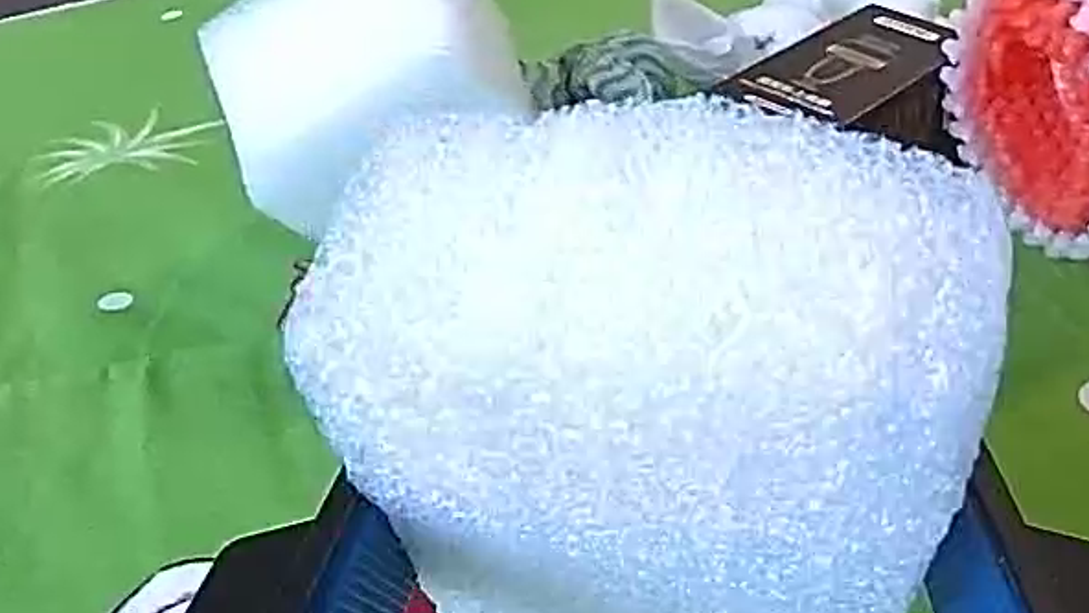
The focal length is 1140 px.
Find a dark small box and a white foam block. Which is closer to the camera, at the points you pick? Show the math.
Dark small box: at (867, 72), depth ≈ 29.0 cm
White foam block: at (663, 372), depth ≈ 7.8 cm
Depths: 7.8 < 29.0
Closer to the camera: white foam block
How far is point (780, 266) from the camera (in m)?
0.081
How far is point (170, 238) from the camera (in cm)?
30.9
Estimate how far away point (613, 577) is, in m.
0.085
